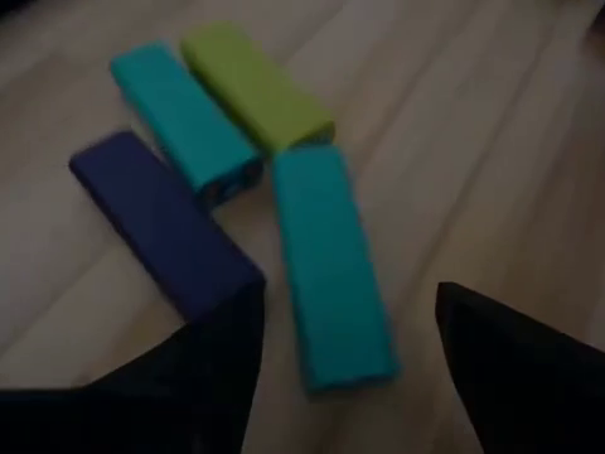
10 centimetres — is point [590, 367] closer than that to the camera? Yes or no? Yes
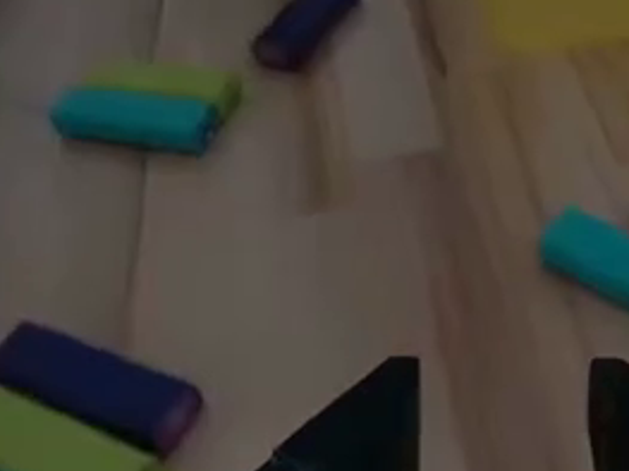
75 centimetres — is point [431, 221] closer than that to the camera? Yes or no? Yes
